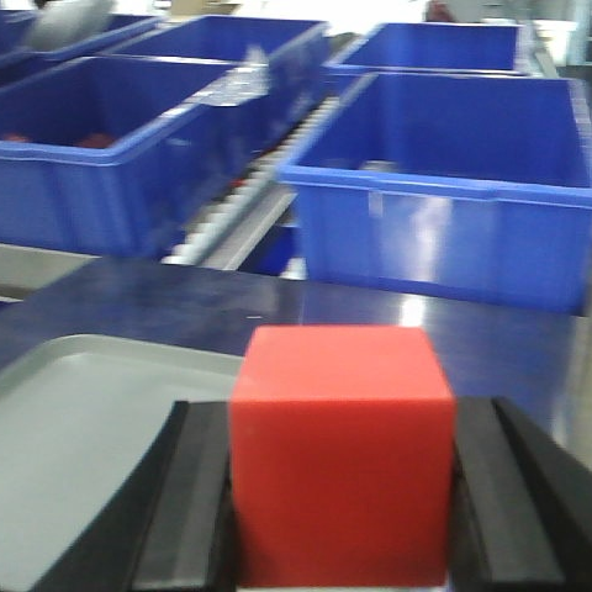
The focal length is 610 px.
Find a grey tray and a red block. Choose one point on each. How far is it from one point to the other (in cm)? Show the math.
Grey tray: at (57, 445), depth ≈ 44.1 cm
Red block: at (342, 421), depth ≈ 8.8 cm
Offset in the image plane ≈ 22.9 cm
Depth offset = 44.1 - 8.8 = 35.3 cm
Total distance = √(offset in the image plane² + depth offset²) = √(22.9² + 35.3²) = 42.1 cm
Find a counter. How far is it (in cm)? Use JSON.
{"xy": [463, 334], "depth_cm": 59.7}
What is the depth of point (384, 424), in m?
0.089
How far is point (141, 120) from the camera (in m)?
1.134
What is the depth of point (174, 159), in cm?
85.1
